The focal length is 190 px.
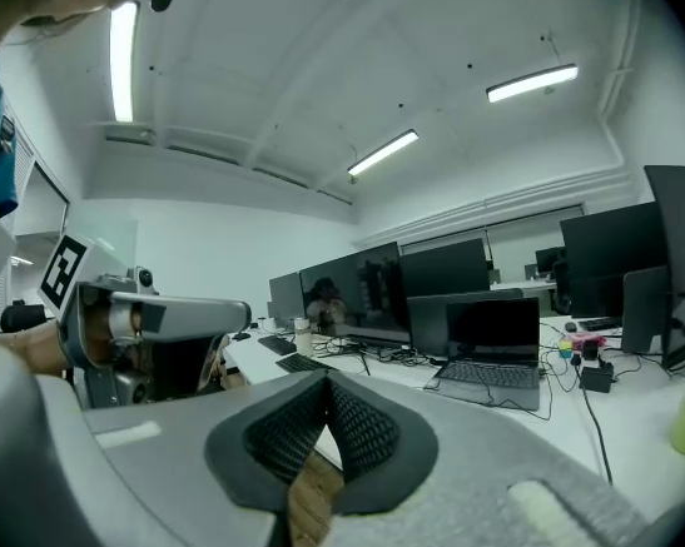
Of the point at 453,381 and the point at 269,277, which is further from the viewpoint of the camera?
the point at 269,277

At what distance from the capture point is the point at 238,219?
258.7cm

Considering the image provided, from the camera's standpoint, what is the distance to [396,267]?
604 millimetres

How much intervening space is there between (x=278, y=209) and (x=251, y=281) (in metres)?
1.374

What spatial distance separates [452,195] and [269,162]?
3.244 metres

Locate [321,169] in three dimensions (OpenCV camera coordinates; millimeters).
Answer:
(-393, -2045, 3441)

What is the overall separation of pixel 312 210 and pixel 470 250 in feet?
10.932

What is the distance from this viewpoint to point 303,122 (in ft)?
7.495

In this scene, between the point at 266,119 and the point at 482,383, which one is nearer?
the point at 482,383

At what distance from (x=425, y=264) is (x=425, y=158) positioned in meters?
3.258

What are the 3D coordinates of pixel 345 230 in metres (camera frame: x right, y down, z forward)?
(0.061, -0.949, 4.157)

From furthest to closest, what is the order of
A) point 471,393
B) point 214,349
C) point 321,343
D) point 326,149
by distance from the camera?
point 326,149 > point 321,343 > point 471,393 > point 214,349

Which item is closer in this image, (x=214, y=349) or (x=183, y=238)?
(x=214, y=349)

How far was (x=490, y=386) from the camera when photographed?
0.402 metres

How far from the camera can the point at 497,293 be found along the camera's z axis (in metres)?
0.531

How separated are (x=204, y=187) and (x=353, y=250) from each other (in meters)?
3.099

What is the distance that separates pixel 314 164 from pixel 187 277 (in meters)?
2.885

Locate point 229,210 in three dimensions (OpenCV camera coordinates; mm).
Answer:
(-1691, -967, 2511)

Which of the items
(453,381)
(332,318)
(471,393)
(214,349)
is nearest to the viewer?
(214,349)

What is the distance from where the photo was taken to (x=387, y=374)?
621mm

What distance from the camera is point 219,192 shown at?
2.436 m

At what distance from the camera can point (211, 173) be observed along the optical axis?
7.774ft

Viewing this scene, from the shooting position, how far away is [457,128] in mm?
2288
